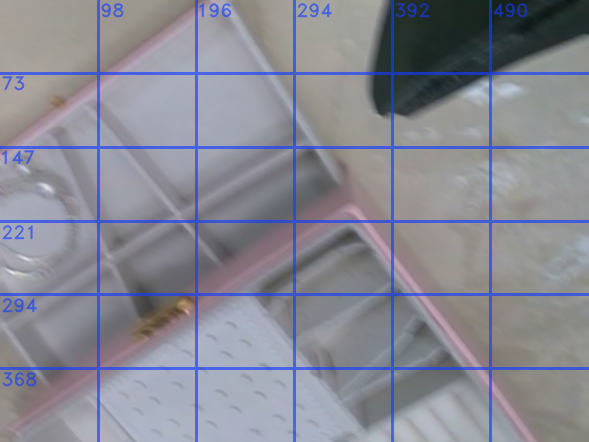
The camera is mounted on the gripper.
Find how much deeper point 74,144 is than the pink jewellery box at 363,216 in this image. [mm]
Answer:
64
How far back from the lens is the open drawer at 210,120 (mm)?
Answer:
391
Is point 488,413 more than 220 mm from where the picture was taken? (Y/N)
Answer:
Y.
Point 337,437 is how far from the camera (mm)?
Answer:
375
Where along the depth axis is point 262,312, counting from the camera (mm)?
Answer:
350
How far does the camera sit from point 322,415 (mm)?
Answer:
370
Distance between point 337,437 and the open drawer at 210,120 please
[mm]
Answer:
180
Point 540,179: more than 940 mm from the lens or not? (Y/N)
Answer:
N.
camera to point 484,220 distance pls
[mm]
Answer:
414
